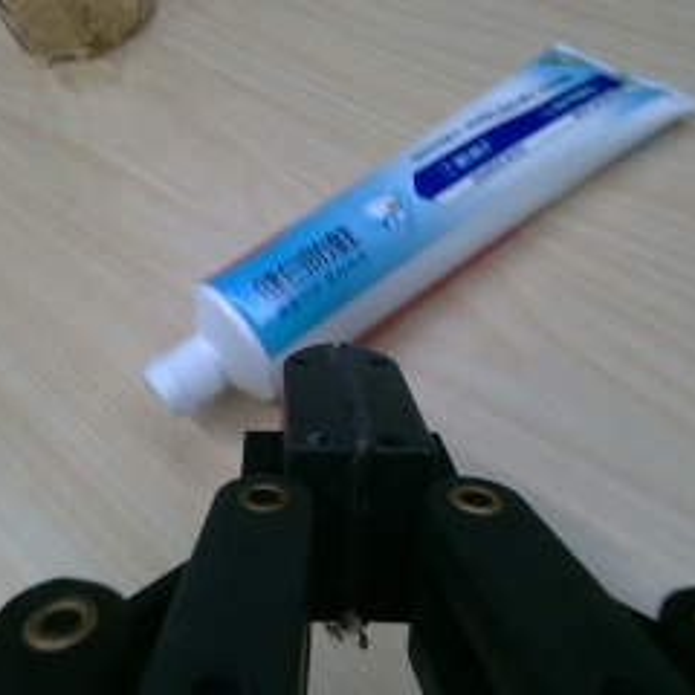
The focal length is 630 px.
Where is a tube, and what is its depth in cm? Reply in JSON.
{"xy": [311, 288], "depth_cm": 16.4}
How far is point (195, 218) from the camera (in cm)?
22.7
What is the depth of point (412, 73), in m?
0.25
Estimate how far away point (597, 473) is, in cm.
16.2
